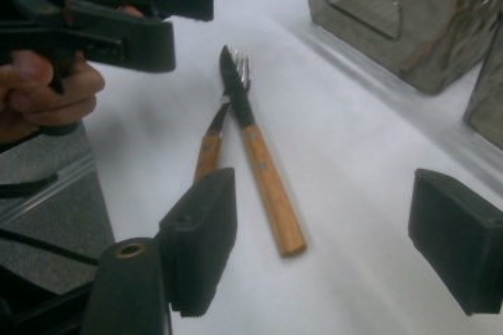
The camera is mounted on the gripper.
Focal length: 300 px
Query: Depth estimate for the wooden handle at column 291, row 242, please. A rough figure will do.
Result: 17 cm.
